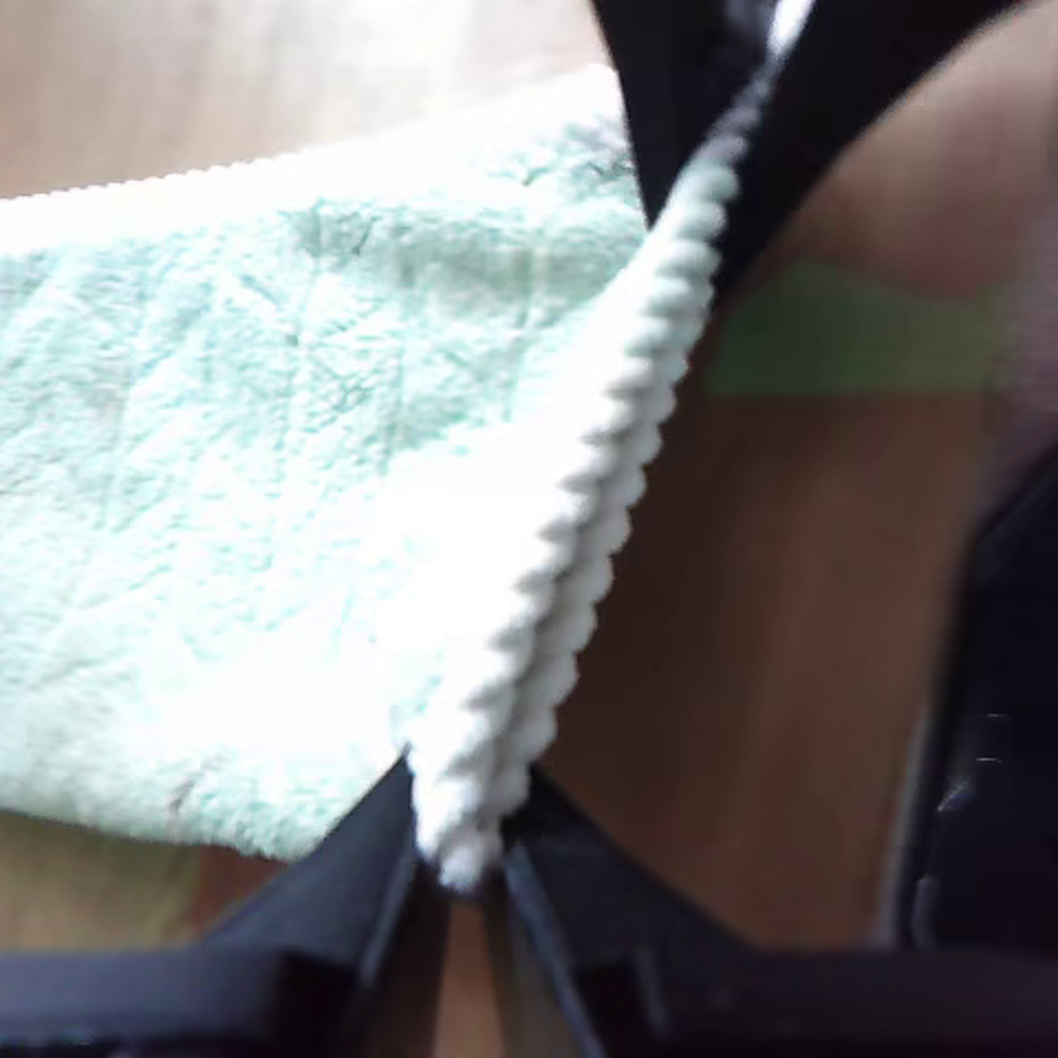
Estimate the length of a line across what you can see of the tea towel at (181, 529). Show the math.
Real size ≈ 13.7 cm
Opposite edges: (119, 835), (256, 161)
Size in the image = sqrt((256 - 119)^2 + (835 - 161)^2) = 688 px
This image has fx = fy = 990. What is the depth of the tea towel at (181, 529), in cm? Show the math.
Distance = focal length * real size / size in the image = 990 * 13.7 / 688 = 19.7 cm
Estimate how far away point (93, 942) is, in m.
0.20
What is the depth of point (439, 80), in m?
0.19
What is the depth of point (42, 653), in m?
0.20
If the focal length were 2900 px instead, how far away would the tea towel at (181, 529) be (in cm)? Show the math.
Distance = focal length * real size / size in the image = 2900 * 13.7 / 688 = 57.7 cm
